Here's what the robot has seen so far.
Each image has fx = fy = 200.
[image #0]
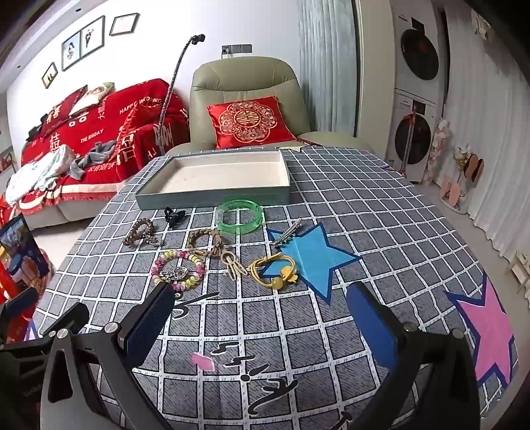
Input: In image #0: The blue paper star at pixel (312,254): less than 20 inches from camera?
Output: yes
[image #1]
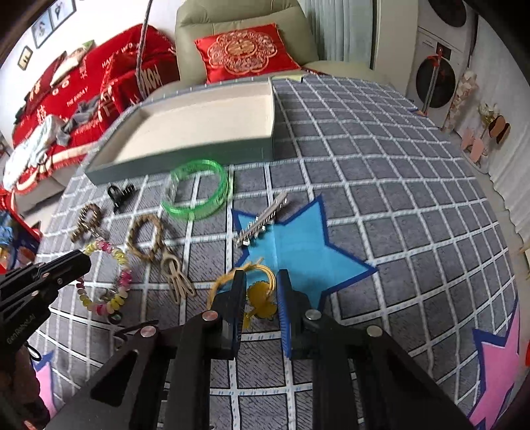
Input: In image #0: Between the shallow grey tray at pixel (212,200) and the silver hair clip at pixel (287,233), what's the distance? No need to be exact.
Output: My estimate is 6 inches.
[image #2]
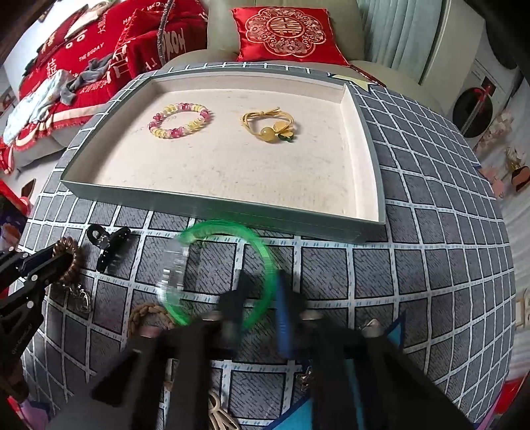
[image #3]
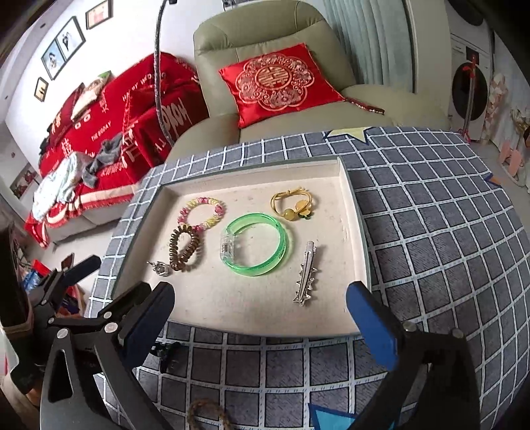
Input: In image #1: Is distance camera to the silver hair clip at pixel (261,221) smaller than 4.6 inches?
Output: no
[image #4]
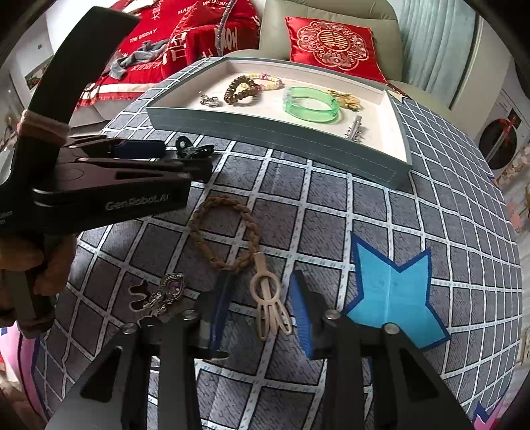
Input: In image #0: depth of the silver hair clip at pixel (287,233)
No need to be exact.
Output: Its depth is about 11 inches.
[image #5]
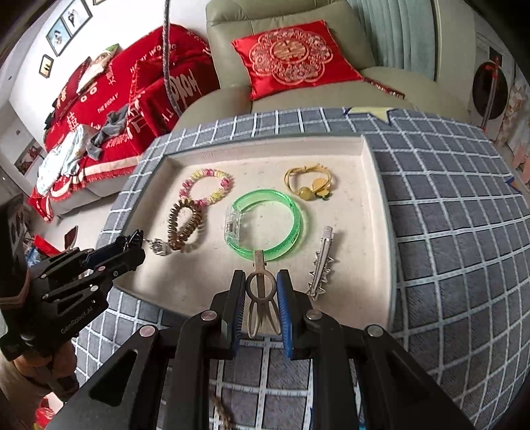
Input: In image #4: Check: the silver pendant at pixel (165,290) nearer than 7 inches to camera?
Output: yes
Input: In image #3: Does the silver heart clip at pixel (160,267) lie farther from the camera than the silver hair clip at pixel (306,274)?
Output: yes
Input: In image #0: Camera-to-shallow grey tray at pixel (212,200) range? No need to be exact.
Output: Approximately 13 inches.
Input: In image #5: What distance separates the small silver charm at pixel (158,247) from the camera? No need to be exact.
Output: Roughly 9 inches from the viewpoint.
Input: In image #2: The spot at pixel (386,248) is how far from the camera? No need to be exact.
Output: I'd estimate 5 inches.
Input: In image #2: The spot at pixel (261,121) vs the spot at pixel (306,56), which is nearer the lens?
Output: The spot at pixel (261,121) is nearer.
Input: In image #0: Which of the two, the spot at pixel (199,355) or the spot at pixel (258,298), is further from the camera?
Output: It's the spot at pixel (258,298).
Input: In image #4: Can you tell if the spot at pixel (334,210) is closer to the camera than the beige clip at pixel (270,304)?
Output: no
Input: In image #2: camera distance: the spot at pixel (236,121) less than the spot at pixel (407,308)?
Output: no
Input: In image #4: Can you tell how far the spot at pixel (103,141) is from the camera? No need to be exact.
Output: The camera is 5 inches from the spot at pixel (103,141).
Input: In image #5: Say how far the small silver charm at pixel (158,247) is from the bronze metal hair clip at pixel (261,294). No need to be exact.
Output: Approximately 6 inches.
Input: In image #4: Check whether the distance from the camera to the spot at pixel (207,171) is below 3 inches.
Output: no
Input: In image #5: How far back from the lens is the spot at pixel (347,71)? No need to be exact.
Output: The depth is 20 inches.
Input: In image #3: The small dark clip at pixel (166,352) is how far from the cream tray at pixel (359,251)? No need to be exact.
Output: ~9 inches
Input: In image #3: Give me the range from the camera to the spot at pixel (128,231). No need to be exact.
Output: Close to 13 inches.
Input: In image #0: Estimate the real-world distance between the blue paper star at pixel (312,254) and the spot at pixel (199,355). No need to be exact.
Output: approx 7 inches
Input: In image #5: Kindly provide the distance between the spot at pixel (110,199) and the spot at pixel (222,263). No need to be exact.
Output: The distance is about 69 inches.
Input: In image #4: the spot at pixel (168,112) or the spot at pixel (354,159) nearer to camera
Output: The spot at pixel (354,159), I think.
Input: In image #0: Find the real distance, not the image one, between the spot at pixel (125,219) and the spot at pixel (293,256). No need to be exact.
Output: It comes to 13 inches.
